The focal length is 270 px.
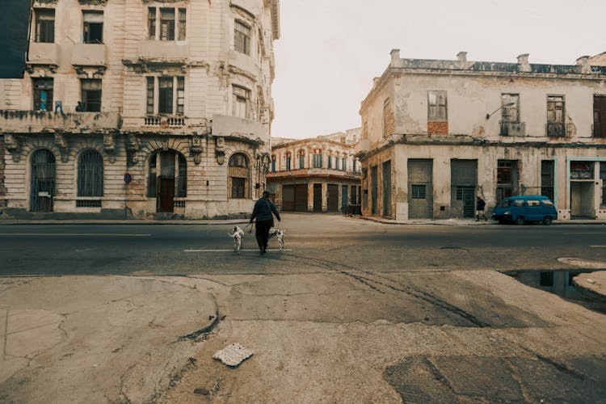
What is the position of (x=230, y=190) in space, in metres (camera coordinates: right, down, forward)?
(-5.17, -0.84, 19.56)

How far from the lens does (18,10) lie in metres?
3.00

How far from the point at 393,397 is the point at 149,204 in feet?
65.7

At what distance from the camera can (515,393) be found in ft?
6.65

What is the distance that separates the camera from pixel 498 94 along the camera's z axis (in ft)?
66.8

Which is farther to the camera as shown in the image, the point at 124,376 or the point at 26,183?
the point at 26,183

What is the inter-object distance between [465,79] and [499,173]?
24.3ft

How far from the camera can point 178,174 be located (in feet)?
61.5

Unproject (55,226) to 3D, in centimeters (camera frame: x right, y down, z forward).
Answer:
(-1284, 128, 1420)

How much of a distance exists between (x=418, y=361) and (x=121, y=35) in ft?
80.1

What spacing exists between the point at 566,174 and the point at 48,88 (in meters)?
37.6

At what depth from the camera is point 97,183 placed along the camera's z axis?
60.8ft

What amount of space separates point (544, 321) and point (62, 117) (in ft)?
80.9

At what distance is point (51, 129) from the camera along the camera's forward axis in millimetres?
17797

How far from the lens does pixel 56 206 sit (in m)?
18.0

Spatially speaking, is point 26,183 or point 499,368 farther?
point 26,183

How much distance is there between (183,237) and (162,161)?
10868 millimetres

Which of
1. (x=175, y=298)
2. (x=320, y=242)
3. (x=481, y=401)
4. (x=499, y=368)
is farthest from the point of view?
(x=320, y=242)

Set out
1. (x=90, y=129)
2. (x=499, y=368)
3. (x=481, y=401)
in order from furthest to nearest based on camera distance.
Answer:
(x=90, y=129)
(x=499, y=368)
(x=481, y=401)

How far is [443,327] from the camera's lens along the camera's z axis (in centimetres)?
309

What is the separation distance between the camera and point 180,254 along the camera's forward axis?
6863 millimetres

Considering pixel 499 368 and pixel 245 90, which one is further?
pixel 245 90

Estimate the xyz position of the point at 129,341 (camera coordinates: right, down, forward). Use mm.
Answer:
(-1716, 1380, 2711)
